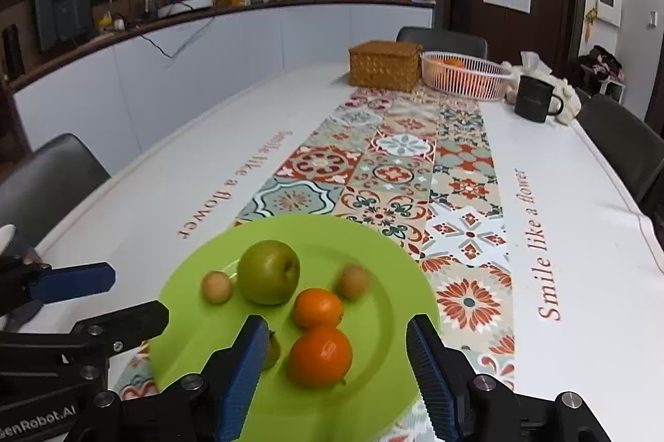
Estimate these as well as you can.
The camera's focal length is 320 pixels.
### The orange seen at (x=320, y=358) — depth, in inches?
Estimated at 6.9 in.

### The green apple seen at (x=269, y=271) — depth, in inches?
Estimated at 8.6 in.

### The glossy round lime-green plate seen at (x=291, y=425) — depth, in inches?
Estimated at 6.5 in.

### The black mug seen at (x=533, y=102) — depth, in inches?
Estimated at 22.2 in.

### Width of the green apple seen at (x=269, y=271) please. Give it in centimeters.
About 4.7 cm, judging by the image.

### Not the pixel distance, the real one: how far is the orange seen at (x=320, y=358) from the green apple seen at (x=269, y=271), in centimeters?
Estimated: 7.4 cm.

